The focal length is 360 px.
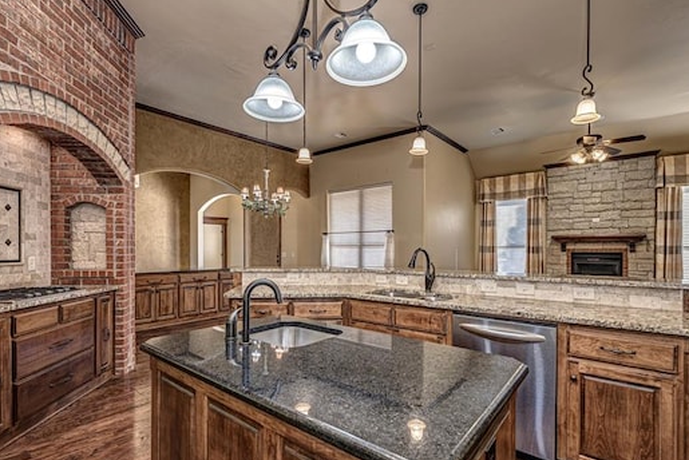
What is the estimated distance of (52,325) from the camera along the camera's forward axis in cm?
267

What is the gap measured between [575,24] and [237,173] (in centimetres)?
491

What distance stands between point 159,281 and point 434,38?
4.98m

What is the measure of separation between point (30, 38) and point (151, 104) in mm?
2721

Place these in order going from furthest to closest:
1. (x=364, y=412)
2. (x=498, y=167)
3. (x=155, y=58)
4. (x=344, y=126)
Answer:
(x=498, y=167)
(x=344, y=126)
(x=155, y=58)
(x=364, y=412)

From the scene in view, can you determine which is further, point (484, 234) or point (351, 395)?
point (484, 234)

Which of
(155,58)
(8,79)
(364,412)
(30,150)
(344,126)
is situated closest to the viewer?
(364,412)

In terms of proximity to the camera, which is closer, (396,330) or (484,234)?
(396,330)

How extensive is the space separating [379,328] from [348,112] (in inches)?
137

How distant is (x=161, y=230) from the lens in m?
7.29

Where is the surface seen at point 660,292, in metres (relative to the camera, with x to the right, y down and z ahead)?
(2.06, 0.41, 2.34)

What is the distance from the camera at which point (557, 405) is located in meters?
2.10

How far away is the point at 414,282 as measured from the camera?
351 cm

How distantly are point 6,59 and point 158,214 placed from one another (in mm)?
5437

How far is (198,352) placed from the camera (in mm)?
1381

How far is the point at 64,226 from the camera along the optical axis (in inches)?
135

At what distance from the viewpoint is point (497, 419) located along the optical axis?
102 centimetres

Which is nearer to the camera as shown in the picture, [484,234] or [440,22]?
[440,22]

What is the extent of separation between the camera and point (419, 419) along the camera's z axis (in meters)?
0.87

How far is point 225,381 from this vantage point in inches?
43.3

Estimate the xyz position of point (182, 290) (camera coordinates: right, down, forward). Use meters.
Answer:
(-2.66, 1.02, 5.83)

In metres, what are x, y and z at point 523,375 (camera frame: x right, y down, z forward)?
(0.64, 0.52, 1.26)

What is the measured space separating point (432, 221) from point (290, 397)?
217 inches
